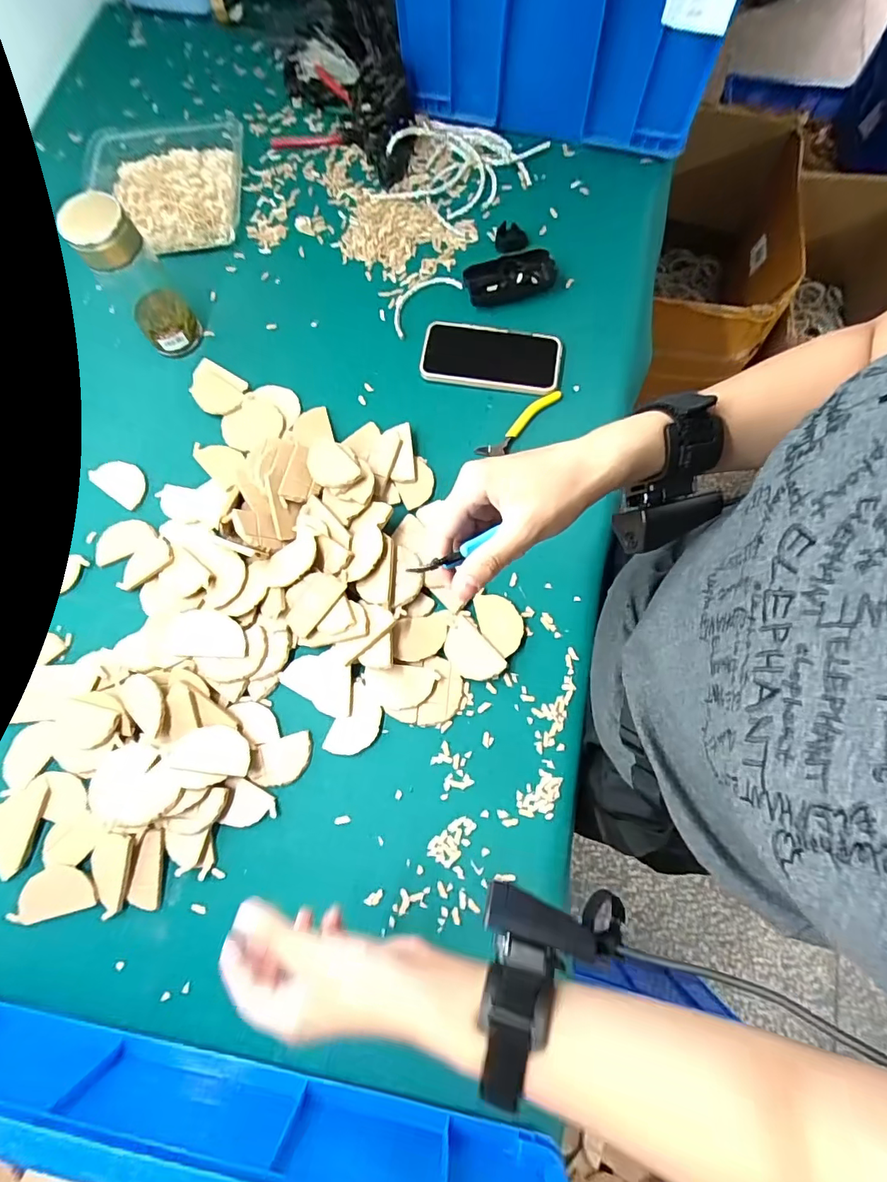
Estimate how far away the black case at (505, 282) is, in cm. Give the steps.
Edge pixels: (467, 291), (556, 264)
Actual size parallel to the image plane ≈ 11.7 cm
Size in pixels = sqrt((556 - 467)^2 + (291 - 264)^2) = 93 px
Focal length ≈ 490 px
Distance from the camera = focal length * actual size / size in pixels = 490 * 11.7 / 93 = 61.6 cm
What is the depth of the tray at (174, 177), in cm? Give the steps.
Edge pixels: (87, 185), (241, 185)
Actual size parallel to the image plane ≈ 21.2 cm
Size in pixels = 241 - 87 = 154 px
Distance from the camera = focal length * actual size / size in pixels = 490 * 21.2 / 154 = 67.5 cm
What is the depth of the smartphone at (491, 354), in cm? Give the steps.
Edge pixels: (422, 349), (561, 367)
Actual size parallel to the image plane ≈ 17.0 cm
Size in pixels = sqrt((561 - 422)^2 + (367 - 349)^2) = 140 px
Distance from the camera = focal length * actual size / size in pixels = 490 * 17.0 / 140 = 59.5 cm
